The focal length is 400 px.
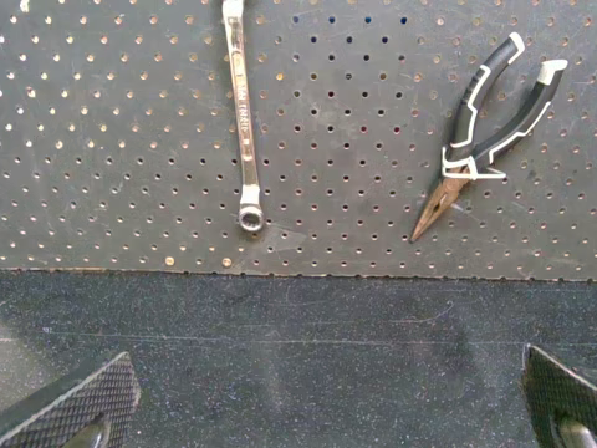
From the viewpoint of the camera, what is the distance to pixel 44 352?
29.9cm

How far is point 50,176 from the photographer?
0.35 m

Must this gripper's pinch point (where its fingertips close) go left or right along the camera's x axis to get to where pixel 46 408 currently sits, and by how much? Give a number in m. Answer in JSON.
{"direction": "left", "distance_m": 0.051}

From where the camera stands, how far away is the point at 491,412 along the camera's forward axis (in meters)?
0.24

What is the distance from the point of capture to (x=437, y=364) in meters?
0.28

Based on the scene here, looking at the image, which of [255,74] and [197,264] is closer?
[255,74]

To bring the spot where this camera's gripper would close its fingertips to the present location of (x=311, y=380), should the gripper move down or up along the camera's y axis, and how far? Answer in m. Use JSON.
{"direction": "down", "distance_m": 0.069}

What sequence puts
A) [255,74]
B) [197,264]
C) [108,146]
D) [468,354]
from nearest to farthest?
[468,354]
[255,74]
[108,146]
[197,264]

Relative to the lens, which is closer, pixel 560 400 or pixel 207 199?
pixel 560 400

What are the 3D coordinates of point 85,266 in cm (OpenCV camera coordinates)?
(-19.7, 4.0, 38.2)

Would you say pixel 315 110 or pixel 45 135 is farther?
pixel 45 135

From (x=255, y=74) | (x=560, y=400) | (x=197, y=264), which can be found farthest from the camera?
(x=197, y=264)

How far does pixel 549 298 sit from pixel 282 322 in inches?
8.86

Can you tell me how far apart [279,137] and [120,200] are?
150 millimetres

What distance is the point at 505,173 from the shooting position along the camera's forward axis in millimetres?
316

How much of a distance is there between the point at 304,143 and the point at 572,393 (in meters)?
0.27

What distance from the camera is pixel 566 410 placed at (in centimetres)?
7.3

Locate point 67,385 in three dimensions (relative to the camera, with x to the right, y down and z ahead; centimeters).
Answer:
(-4.5, 3.2, 8.1)

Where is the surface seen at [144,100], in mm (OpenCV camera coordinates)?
(-119, -97, 321)

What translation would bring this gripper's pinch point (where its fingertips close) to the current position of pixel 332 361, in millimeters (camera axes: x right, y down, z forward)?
(19, 61, 187)

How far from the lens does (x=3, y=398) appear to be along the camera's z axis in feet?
0.88

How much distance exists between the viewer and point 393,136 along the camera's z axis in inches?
12.37

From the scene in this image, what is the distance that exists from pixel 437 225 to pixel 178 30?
0.26 metres

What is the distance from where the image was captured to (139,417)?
25.3cm

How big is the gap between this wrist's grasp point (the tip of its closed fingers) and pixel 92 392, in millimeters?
50

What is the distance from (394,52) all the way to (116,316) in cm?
29.8
